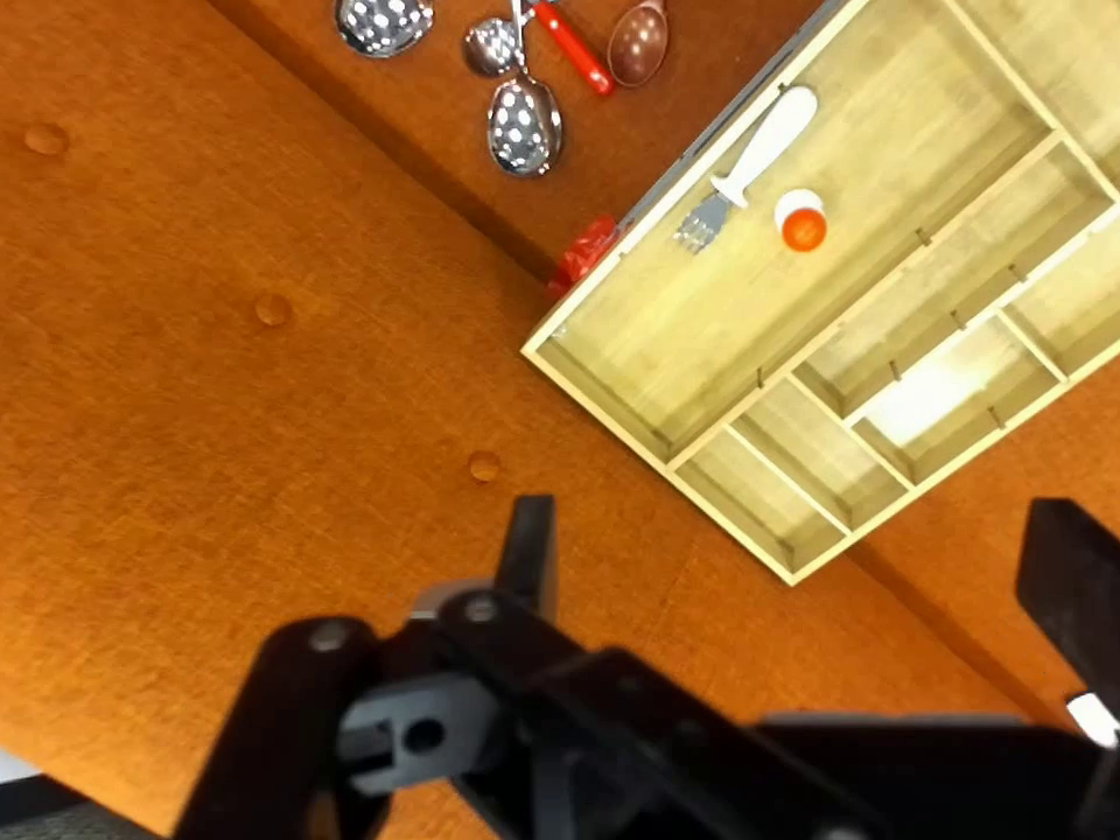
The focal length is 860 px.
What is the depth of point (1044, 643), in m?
0.905
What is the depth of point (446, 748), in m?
0.115
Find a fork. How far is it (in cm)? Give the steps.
Position in the image: (792, 112)
Opposite edges: (683, 246), (812, 92)
Apparent size = √((812 - 683)² + (246 - 92)²) = 201 px
Real size ≈ 13.8 cm
Depth = focal length · real size / apparent size = 860 · 13.8 / 201 = 59.0 cm
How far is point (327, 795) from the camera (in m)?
0.085
